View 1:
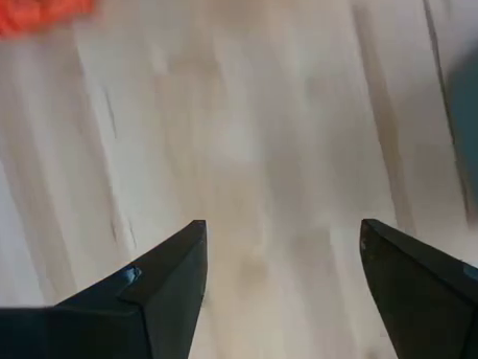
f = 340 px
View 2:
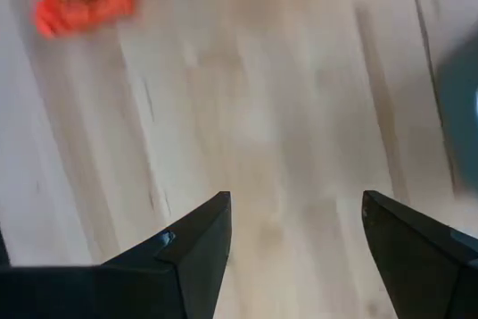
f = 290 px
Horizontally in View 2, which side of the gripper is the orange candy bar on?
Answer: left
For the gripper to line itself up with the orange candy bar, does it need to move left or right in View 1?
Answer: left
